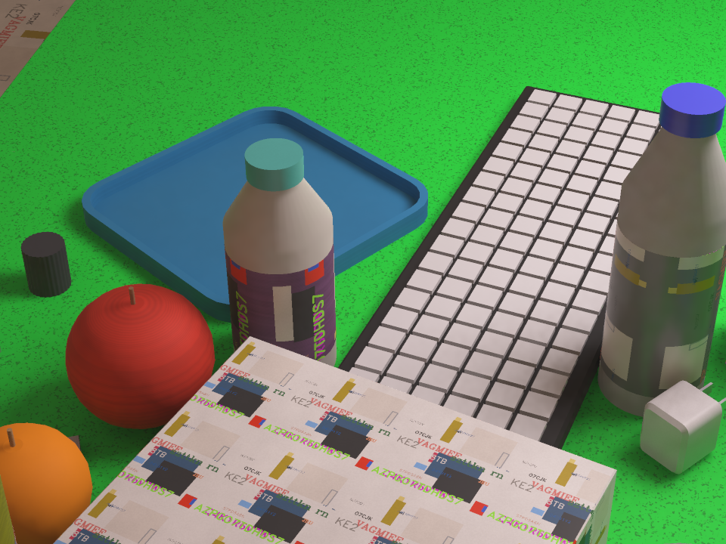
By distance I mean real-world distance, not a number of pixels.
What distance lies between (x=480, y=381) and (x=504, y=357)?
0.03 meters

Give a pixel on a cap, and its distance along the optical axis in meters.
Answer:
(46,264), 0.834 meters

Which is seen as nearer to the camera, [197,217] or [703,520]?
[703,520]

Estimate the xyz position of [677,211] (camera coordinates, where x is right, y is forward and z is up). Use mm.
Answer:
(152, 682, 29)

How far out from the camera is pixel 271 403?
691mm

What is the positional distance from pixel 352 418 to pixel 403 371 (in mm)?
92

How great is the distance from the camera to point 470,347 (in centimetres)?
78.4

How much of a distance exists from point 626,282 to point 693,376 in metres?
0.07

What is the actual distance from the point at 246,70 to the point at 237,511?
0.50 meters

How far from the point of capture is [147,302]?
729 mm

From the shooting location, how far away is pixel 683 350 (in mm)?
733

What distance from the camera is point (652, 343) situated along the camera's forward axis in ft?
2.40

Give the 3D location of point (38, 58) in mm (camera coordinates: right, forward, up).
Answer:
(-249, 1081, 164)

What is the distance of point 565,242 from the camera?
86.2cm

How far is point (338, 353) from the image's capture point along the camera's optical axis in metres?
0.81

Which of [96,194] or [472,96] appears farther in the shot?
[472,96]

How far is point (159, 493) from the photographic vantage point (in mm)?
644

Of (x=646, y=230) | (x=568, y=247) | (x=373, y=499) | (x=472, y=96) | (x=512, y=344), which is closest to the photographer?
(x=373, y=499)

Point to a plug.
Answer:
(681, 425)
